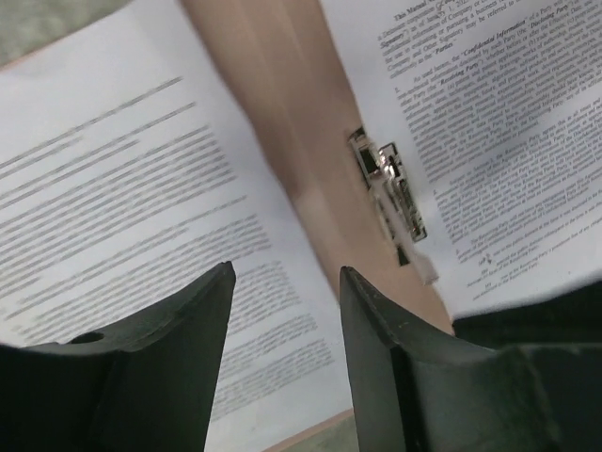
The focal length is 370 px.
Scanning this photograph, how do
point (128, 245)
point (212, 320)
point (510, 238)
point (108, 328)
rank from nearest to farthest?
point (108, 328) → point (212, 320) → point (128, 245) → point (510, 238)

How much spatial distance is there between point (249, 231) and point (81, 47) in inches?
4.99

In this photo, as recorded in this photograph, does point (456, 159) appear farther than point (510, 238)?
No

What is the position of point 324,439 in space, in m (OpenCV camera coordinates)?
(0.020, 0.173, 0.299)

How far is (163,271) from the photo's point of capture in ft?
0.734

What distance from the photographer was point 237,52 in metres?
0.191

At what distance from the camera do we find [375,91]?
210 mm

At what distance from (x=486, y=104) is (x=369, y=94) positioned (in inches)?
3.03

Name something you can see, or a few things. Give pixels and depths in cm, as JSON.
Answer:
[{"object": "metal clip", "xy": [389, 192], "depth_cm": 23.2}]

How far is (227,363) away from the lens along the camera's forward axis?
10.04 inches

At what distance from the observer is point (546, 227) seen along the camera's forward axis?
0.870ft

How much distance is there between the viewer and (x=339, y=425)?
0.974 ft

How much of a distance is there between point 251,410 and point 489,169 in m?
0.240

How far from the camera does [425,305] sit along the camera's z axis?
26.9 cm

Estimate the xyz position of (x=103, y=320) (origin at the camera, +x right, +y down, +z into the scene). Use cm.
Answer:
(-12.2, 5.7, 22.8)

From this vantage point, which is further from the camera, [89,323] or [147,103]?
[89,323]

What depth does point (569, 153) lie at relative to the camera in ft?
0.812

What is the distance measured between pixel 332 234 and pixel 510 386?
0.202 meters
